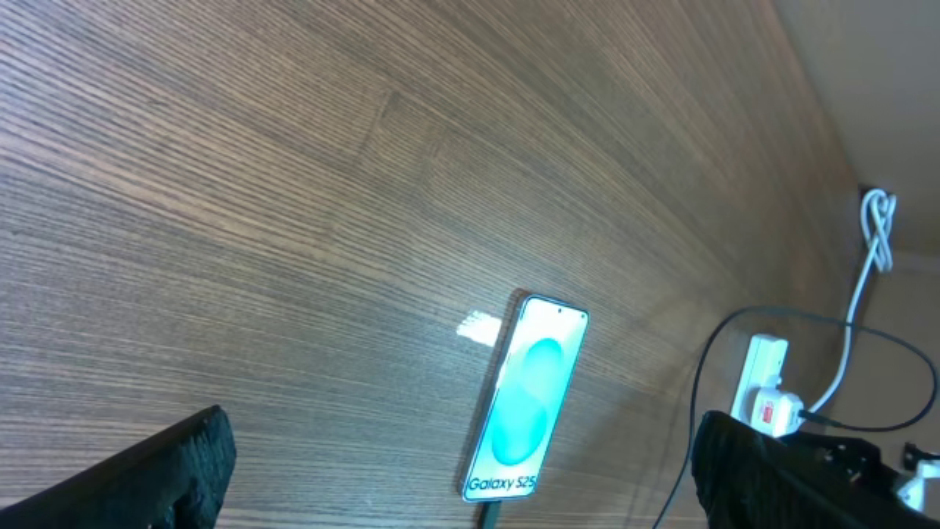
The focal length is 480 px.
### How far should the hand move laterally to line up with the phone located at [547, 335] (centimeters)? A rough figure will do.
5 right

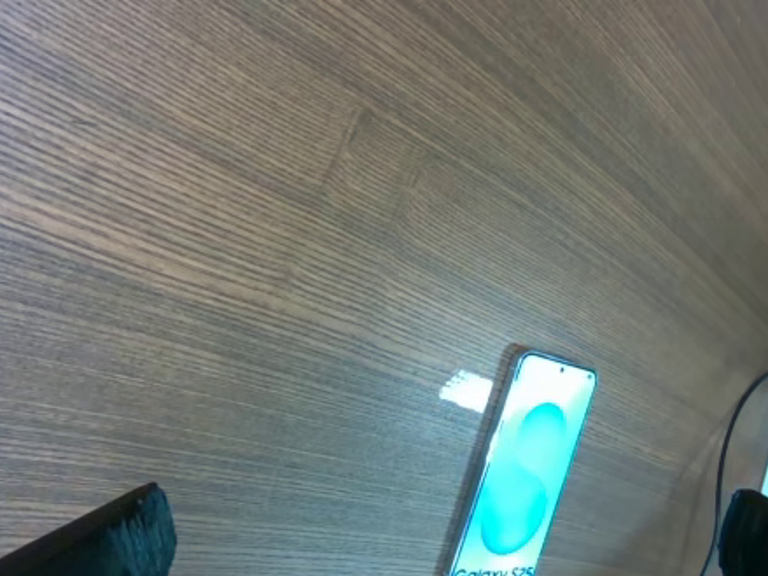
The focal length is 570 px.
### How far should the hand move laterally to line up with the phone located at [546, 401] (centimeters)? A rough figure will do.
5 right

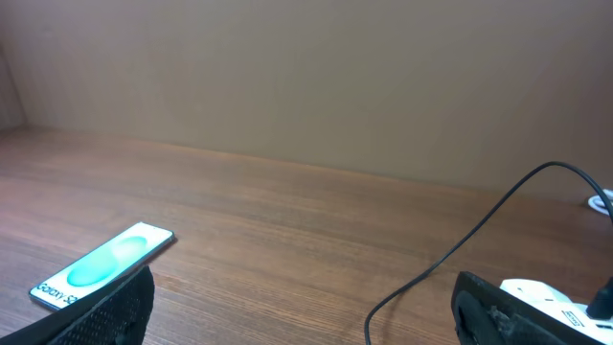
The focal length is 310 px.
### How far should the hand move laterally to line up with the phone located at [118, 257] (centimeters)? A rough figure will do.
22 left

